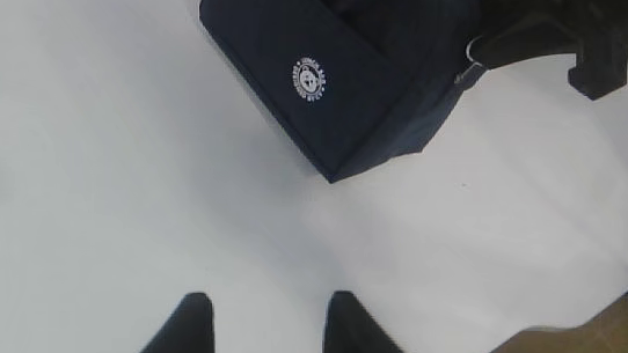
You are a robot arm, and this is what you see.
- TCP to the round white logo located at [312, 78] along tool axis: 34.2 centimeters
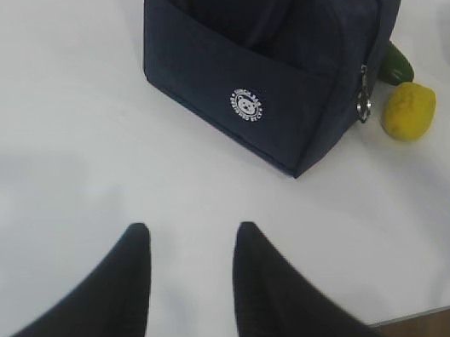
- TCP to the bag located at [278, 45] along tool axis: 22.7 centimeters
